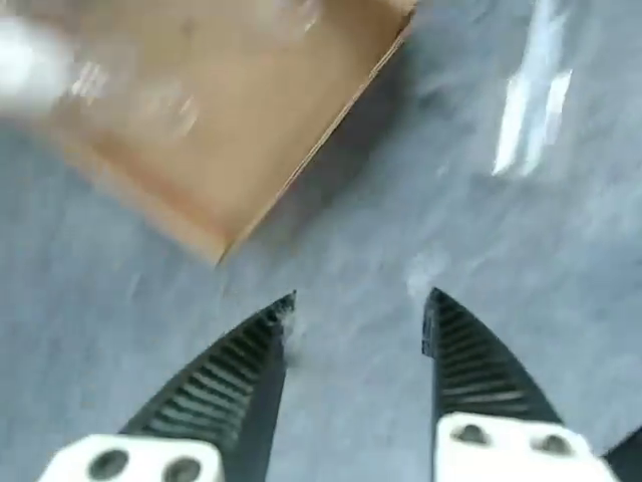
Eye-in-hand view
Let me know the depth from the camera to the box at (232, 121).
242 millimetres.
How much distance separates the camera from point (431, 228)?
247 millimetres.
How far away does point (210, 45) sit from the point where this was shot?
235 millimetres.
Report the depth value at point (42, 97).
248 millimetres.
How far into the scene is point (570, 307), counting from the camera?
250 millimetres.
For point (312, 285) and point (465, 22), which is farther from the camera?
Point (312, 285).
